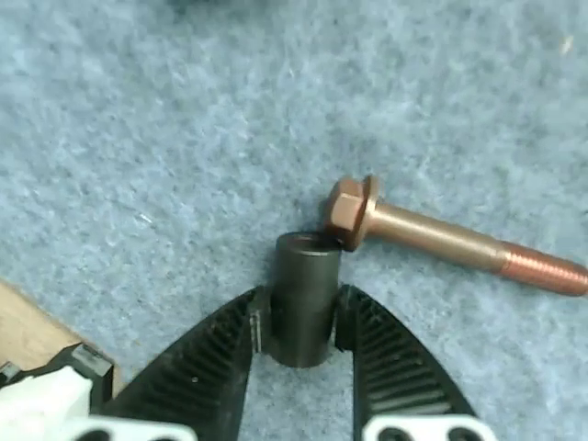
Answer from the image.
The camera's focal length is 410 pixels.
**Judging by the image, how wide do you think the dark grey metal sleeve at 305,289 is?**
Approx. 0.018 m.

**Estimate the camera's range to the copper-coloured bolt.**
Approx. 0.103 m.

**distance camera the dark grey metal sleeve at 305,289**
Approx. 0.106 m.

**how long is the dark grey metal sleeve at 305,289**
Approx. 0.038 m.

**How far apart are the dark grey metal sleeve at 305,289 and the copper-coloured bolt at 356,215 in real space, point to point?**
Approx. 0.023 m.

